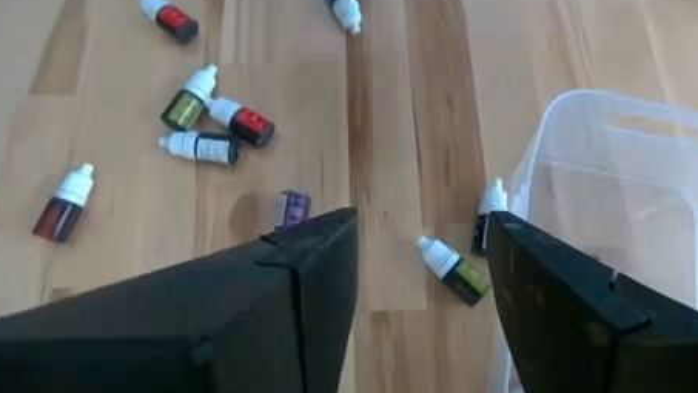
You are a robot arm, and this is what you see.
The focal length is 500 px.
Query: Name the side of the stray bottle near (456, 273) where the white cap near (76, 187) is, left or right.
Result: left
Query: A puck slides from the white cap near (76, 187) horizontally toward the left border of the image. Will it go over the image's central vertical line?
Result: no
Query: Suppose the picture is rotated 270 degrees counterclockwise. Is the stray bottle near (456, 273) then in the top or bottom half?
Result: bottom
